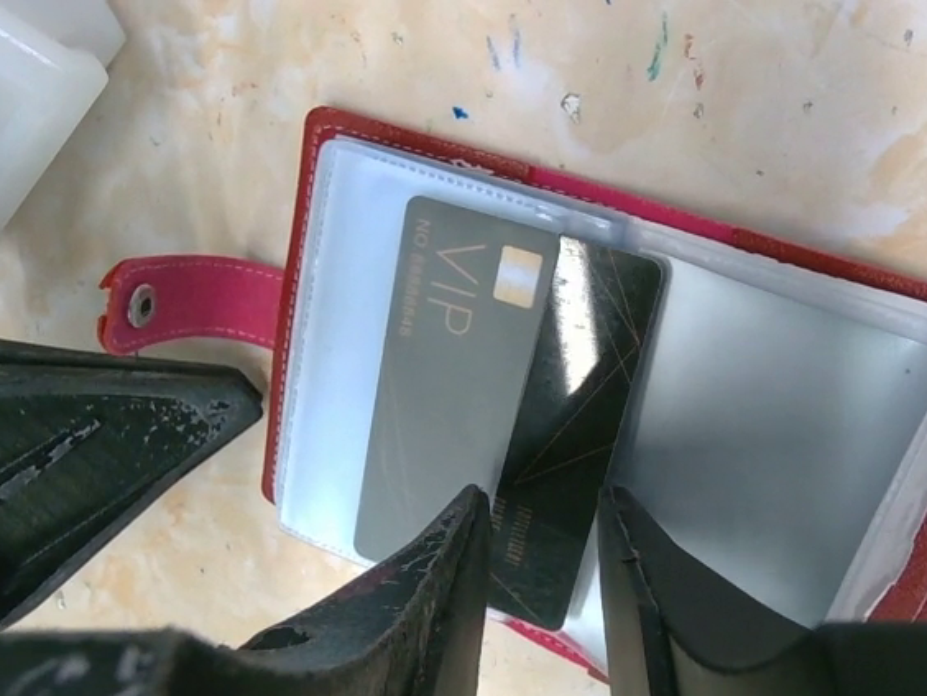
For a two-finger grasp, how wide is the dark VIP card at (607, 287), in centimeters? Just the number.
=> 2.1
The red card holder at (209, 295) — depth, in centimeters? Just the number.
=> 17.3
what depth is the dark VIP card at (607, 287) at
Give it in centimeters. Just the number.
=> 13.8
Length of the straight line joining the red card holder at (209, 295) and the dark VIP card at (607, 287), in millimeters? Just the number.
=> 102
